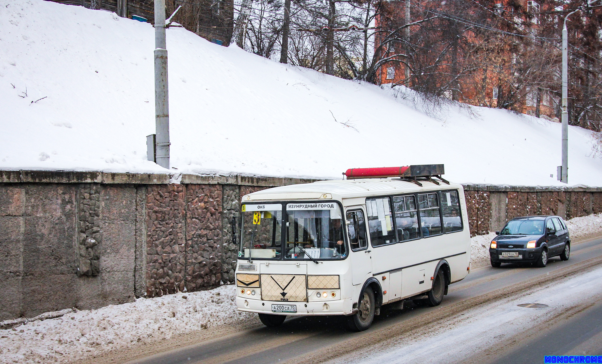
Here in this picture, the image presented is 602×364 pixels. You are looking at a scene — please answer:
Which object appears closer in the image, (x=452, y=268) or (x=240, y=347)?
(x=240, y=347)

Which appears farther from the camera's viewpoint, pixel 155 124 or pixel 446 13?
pixel 446 13

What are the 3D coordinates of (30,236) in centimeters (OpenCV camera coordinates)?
(-455, 92, 896)

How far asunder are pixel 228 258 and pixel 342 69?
21.7m

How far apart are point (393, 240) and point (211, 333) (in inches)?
144

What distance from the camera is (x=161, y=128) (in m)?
11.3

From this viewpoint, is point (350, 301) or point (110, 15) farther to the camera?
point (110, 15)

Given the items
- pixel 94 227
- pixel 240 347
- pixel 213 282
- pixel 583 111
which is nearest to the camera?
pixel 240 347

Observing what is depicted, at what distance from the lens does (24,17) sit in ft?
51.6

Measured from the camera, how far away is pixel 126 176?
33.6 ft

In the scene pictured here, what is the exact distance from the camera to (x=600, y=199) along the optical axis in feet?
109

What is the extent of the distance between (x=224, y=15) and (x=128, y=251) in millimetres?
17610

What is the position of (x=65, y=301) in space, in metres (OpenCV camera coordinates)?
(-4.09, 2.08, 9.26)

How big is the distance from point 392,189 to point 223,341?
4.20 m

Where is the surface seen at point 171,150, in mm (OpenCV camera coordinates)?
(-3254, -787, 13375)

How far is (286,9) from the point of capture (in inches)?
1051

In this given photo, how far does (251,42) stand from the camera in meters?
27.2

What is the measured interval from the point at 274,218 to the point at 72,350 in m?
3.65

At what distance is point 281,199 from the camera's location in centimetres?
902

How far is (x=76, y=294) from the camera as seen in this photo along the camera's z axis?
9.43 metres

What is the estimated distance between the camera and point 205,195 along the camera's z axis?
11914 mm

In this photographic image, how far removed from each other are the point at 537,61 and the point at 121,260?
3956 centimetres

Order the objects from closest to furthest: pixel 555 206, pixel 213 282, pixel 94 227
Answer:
pixel 94 227 → pixel 213 282 → pixel 555 206
